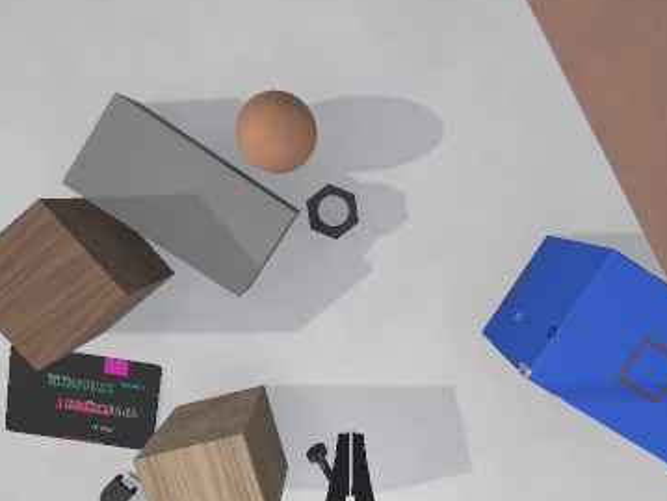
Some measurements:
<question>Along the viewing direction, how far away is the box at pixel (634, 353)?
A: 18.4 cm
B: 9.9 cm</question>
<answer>A</answer>
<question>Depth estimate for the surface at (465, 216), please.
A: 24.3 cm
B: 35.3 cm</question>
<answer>A</answer>
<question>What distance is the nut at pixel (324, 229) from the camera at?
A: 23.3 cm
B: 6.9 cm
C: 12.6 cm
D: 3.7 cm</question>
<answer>A</answer>
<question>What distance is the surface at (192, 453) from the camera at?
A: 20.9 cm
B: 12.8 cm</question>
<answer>A</answer>
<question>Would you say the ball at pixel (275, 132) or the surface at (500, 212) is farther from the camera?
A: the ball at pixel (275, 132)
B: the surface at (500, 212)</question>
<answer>B</answer>
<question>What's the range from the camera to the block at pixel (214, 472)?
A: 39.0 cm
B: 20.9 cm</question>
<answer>B</answer>
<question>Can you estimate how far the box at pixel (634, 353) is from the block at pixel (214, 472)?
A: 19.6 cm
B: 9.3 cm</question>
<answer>A</answer>
